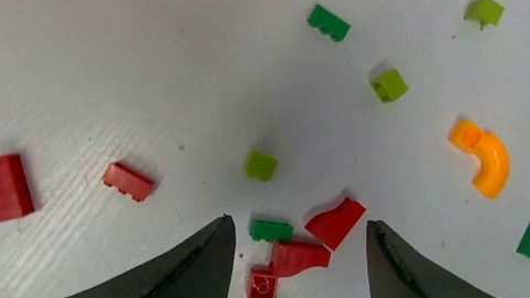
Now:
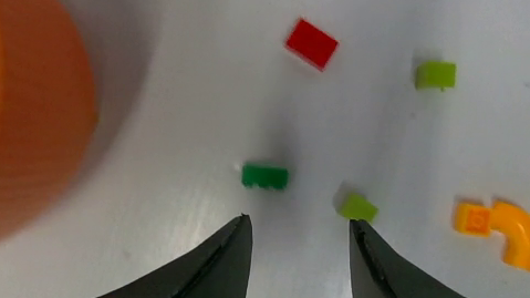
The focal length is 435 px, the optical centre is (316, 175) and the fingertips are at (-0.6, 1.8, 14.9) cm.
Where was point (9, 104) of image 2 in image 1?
out of view
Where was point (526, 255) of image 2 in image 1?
[492, 182]
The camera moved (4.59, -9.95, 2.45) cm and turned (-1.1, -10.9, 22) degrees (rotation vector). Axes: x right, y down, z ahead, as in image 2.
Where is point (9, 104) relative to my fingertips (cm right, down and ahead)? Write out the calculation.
In image 1: out of view, so can't triangulate
Depth by eye ≈ 13.2 cm
Right of the camera ≈ -9.5 cm
Down from the camera ≈ -2.2 cm
From the fingertips = (right, down, depth) - fingertips = (-9.5, -2.2, 13.2) - (-0.6, 1.8, 14.9) = (-8.9, -4.0, -1.7) cm
Would closing now pinch that exact spot? no
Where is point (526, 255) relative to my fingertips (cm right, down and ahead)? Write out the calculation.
In image 1: (492, 182)
Lens distortion: small
With the camera's turn undone = (492, 182) rotated by (1.1, 10.9, -22) degrees = (583, 84)
Parallax in y = 84 - 255 = -171 px
Pixels from centre = 84 - 175 = -91 px
Depth = (focal length × move down - pixels from centre × move ahead) / parallax = (435 × (-9.95) - (-91) × 2.45) / (-171) = (-4328.25 - (-222.95)) / (-171) = -4105.3 / (-171) = 24.0 cm
Right of the camera = (x - centre x) × depth / focal length = (526 - 316) × 24.0 / 435 = 11.6 cm
Down from the camera = (y - centre y) × depth / focal length = (255 - 175) × 24.0 / 435 = 4.4 cm
From the fingertips = (right, down, depth) - fingertips = (11.6, 4.4, 24.0) - (-0.6, 1.8, 14.9) = (12.2, 2.6, 9.1) cm
Would closing now pinch that exact spot? no
